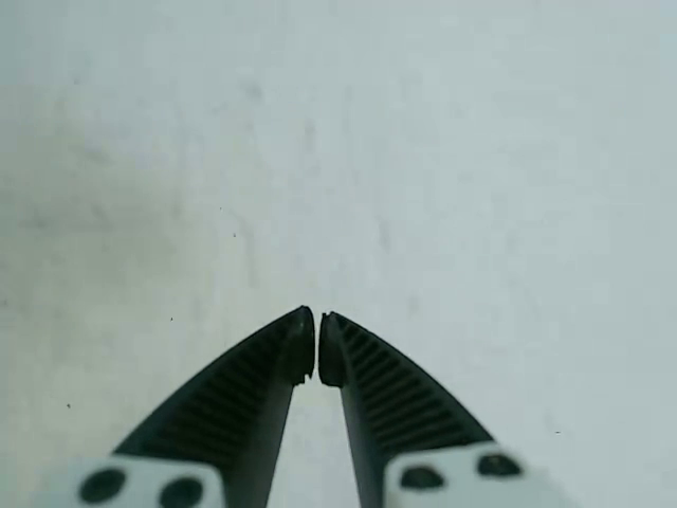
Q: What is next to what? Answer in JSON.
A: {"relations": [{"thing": "left black gripper finger", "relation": "next to", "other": "right black gripper finger"}]}
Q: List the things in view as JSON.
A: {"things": ["two black ridged gripper fingers", "white finger mounts with dark holes", "pale, faintly smudged surface"]}
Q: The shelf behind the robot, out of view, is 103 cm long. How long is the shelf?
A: 103 cm
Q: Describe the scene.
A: Two black, ridged gripper fingers on white mounts come in from the bottom of the view, with their tips close together. Behind them is a plain, pale surface with faint smudges and a few tiny dark specks. Nothing is being held.
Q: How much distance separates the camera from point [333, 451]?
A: around 239 mm
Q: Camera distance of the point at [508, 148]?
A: around 250 mm
